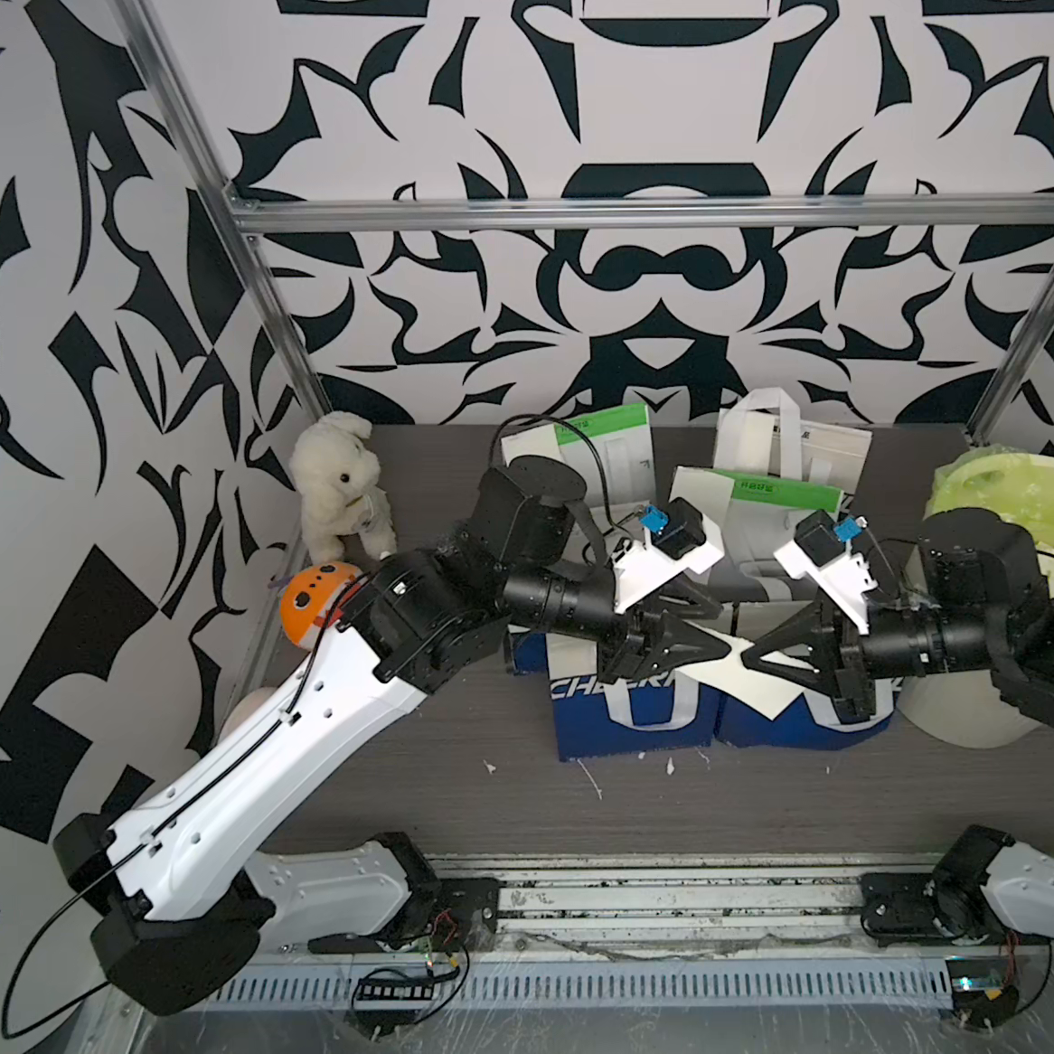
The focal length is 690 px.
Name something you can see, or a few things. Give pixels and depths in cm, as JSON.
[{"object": "white plush rabbit toy", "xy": [338, 472], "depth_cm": 92.9}, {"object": "white blue back right bag", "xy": [760, 431], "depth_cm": 89.4}]
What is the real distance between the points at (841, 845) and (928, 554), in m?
0.498
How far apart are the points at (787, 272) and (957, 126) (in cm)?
28.2
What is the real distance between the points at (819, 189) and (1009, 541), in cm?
69.0
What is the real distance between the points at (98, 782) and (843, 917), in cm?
75.7
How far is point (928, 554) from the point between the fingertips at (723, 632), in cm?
17.3
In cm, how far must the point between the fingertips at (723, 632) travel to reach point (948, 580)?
17.8
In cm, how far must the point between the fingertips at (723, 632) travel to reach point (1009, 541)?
22.3
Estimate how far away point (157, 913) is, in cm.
37.1
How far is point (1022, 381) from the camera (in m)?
1.176
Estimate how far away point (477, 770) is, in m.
0.858
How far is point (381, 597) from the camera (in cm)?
43.9
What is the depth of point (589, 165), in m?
0.943
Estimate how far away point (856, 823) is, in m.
0.820
